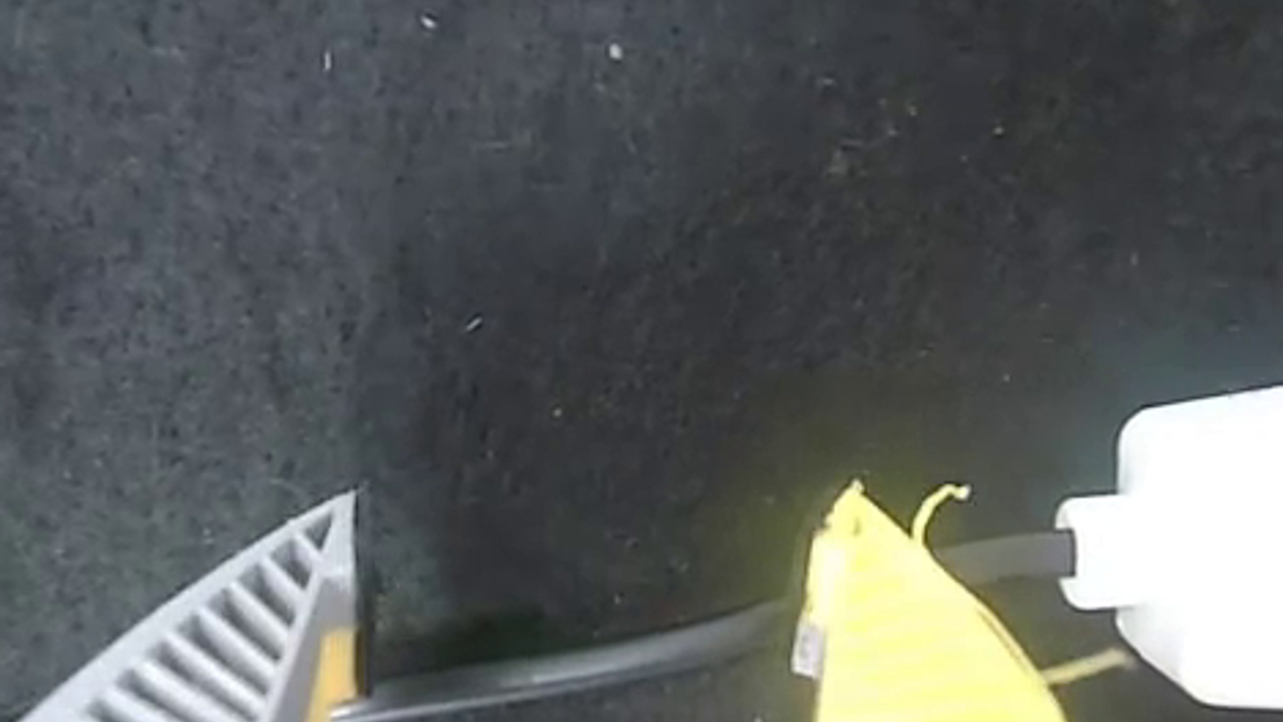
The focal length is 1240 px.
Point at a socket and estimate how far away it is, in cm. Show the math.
Location: (1267, 542)
Opposite edges: (1229, 395), (1229, 706)
Apparent size = 706 - 395 = 311 px
Physical size ≈ 3.1 cm
Depth = focal length * physical size / apparent size = 1240 * 3.1 / 311 = 12.4 cm
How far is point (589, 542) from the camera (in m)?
0.14
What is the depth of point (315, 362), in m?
0.14
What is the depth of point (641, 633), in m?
0.14
